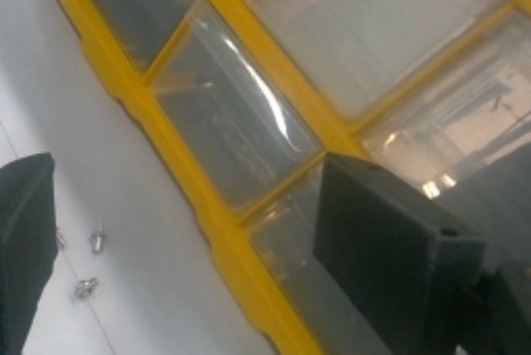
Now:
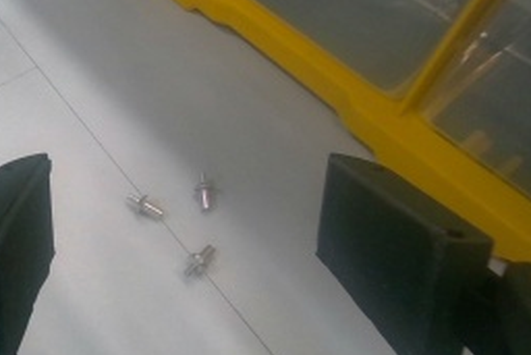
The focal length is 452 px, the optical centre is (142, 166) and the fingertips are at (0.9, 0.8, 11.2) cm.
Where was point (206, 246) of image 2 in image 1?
[92, 278]
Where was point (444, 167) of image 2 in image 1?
[249, 267]
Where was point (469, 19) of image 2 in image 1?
[286, 186]
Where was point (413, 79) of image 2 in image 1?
[247, 208]
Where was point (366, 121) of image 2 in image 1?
[213, 222]
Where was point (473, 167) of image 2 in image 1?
[264, 271]
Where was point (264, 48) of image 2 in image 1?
[160, 148]
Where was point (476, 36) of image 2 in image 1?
[283, 196]
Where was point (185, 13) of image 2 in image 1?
[109, 98]
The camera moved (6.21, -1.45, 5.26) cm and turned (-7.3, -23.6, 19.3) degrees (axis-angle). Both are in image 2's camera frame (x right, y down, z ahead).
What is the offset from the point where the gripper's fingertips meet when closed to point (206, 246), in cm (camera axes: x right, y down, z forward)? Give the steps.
Same point in image 1: (92, 278)
Lens distortion: small
Corrected for the turn = (92, 278) rotated by (7.3, 23.6, -19.3) degrees = (311, 201)
Shift in x = 311 - 206 = 105 px
Pixels from centre = 311 - 142 = 169 px
Depth = (focal length * move right - pixels from centre * move ahead) / shift = (452 * 6.21 - 169 * 5.26) / 105 = (2806.92 - 888.94) / 105 = 1917.98 / 105 = 18.3 cm
Right of the camera = (x - centre x) * depth / focal length = (206 - 142) * 18.3 / 452 = 2.6 cm
Down from the camera = (y - centre y) * depth / focal length = (246 - 166) * 18.3 / 452 = 3.2 cm
From the fingertips = (right, down, depth) - fingertips = (2.6, 3.2, 18.3) - (0.9, 0.8, 11.2) = (1.7, 2.4, 7.1) cm
If I closed now, would that point be between the fingertips? no
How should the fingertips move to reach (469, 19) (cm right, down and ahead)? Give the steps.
Same point in image 1: (286, 186)
Lens distortion: too large to triangulate
Depth: about 14.6 cm
Right of the camera = (x - centre x) * depth / focal length = (469 - 142) * 14.6 / 452 = 10.6 cm
Down from the camera = (y - centre y) * depth / focal length = (19 - 166) * 14.6 / 452 = -4.7 cm
From the fingertips = (right, down, depth) - fingertips = (10.6, -4.7, 14.6) - (0.9, 0.8, 11.2) = (9.7, -5.5, 3.4) cm
If I closed now, would that point be between the fingertips? no
